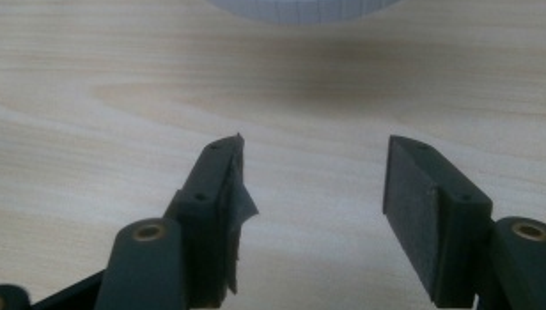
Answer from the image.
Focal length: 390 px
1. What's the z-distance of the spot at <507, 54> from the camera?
16.3 cm.
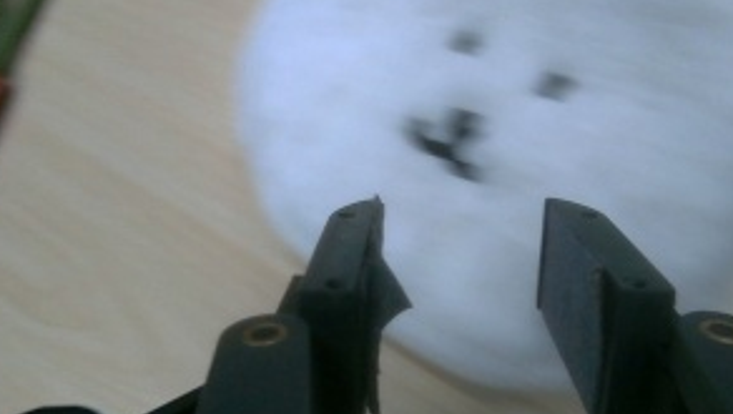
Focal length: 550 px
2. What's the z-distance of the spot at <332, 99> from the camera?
17.0 cm.
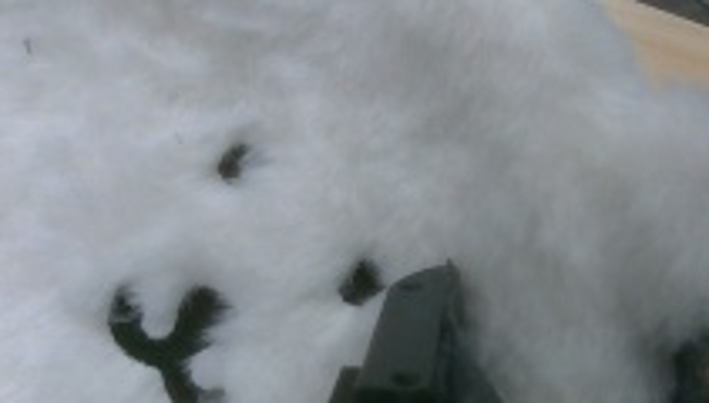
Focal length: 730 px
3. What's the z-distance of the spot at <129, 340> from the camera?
11.1 cm.
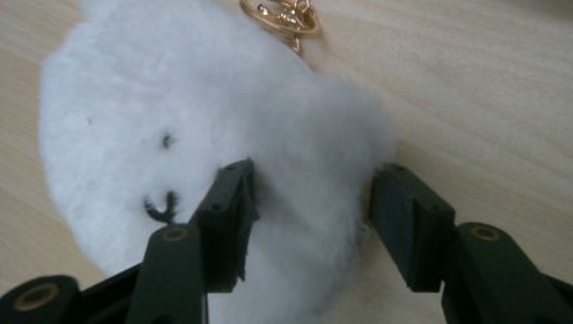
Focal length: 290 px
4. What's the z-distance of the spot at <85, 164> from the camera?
13.6 cm.
